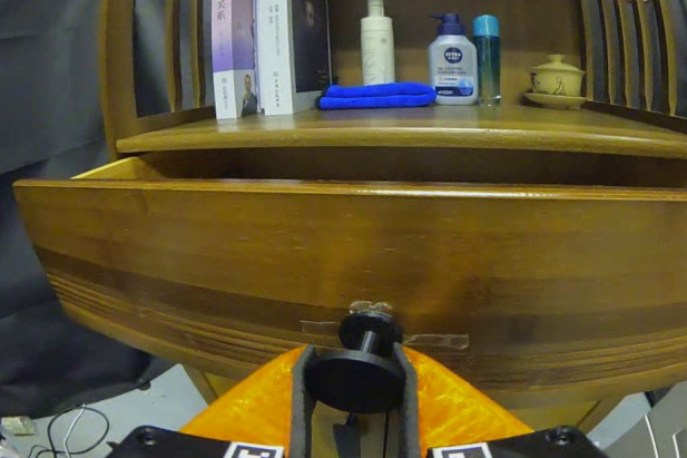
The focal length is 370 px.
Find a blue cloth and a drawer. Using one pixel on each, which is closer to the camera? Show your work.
Blue cloth: pixel (384, 89), depth ≈ 40.1 cm
Drawer: pixel (578, 273), depth ≈ 12.6 cm
Compare the depths: 12.6 < 40.1
Answer: drawer
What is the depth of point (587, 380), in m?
0.146
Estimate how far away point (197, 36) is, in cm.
37.6
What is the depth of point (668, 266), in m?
0.117
